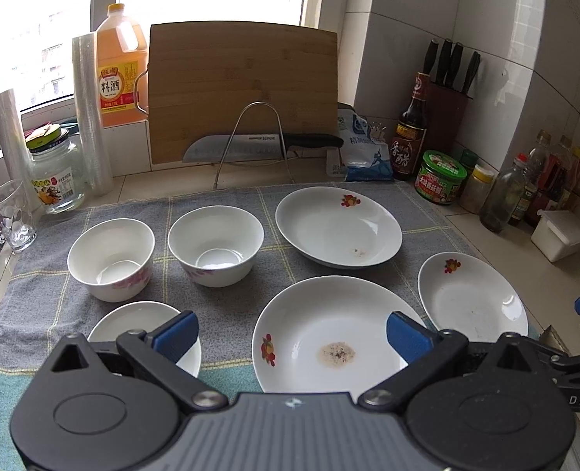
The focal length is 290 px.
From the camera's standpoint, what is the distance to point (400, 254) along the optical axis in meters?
0.41

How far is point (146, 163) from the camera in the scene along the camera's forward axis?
519 mm

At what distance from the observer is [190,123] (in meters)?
0.44

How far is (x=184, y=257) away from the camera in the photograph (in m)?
0.32

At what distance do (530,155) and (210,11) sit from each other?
0.78 meters

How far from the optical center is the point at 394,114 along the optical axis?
24.81 inches

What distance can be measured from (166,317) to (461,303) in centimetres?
35.7

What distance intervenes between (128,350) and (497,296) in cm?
44.3

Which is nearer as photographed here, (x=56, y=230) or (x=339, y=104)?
(x=56, y=230)

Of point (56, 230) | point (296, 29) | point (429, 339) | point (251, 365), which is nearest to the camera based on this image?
point (429, 339)

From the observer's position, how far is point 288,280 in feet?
1.14

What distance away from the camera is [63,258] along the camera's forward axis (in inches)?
12.63

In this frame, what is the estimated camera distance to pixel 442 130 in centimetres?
55.8

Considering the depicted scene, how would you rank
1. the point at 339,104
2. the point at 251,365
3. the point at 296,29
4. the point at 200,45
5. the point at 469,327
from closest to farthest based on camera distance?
the point at 251,365 → the point at 469,327 → the point at 200,45 → the point at 296,29 → the point at 339,104

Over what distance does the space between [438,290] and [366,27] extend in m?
0.53

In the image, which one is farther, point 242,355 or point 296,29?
point 296,29

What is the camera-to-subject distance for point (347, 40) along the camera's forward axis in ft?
1.80

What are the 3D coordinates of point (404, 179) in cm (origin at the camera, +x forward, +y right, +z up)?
(60.6, 25.7, 12.8)

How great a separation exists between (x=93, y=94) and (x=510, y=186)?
0.77 m

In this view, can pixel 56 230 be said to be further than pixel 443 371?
Yes

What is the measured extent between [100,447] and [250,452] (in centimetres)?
3.0

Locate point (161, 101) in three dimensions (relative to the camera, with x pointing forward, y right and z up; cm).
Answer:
(40.8, -21.1, 22.2)

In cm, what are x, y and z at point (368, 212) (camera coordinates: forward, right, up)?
(45.1, 12.5, 3.7)
